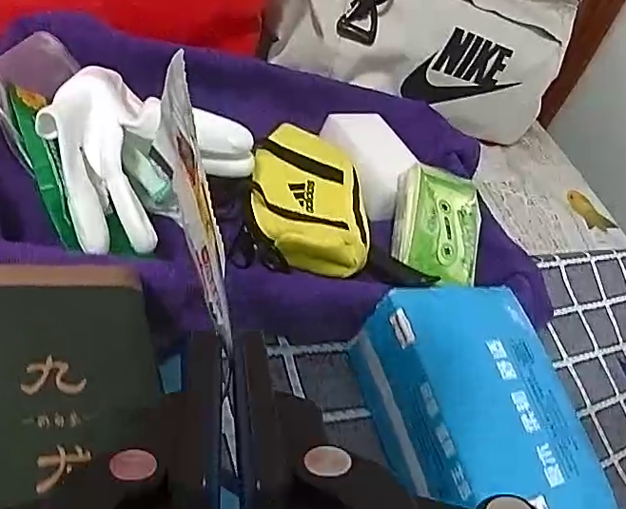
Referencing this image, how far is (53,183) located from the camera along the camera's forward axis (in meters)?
0.272

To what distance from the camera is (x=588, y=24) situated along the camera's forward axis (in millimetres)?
708

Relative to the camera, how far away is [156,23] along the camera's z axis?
0.380 meters

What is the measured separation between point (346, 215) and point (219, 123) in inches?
4.03

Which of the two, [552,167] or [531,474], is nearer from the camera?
[531,474]

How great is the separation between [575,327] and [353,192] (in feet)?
0.667

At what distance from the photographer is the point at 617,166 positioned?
72.0 cm

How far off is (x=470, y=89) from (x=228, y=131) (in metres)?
0.293

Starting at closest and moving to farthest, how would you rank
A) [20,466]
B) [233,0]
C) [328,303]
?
[20,466] → [328,303] → [233,0]

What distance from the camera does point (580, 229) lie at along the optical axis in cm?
52.5

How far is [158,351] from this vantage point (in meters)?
0.263

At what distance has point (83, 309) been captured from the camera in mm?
194

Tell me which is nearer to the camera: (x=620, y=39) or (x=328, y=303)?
(x=328, y=303)

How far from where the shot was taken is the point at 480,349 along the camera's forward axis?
0.272 meters

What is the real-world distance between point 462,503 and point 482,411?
43 millimetres

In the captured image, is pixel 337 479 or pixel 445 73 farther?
pixel 445 73

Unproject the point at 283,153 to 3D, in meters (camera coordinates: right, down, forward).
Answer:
(-0.017, -0.062, 0.355)

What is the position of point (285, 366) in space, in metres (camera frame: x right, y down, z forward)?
(-0.013, 0.057, 0.293)

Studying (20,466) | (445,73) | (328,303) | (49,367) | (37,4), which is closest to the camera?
(20,466)

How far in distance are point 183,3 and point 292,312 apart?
0.235 m

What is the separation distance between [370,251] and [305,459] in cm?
25.8

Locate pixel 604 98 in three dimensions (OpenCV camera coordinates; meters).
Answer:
(0.416, -0.204, 0.727)

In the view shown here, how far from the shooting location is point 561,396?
27.4 centimetres
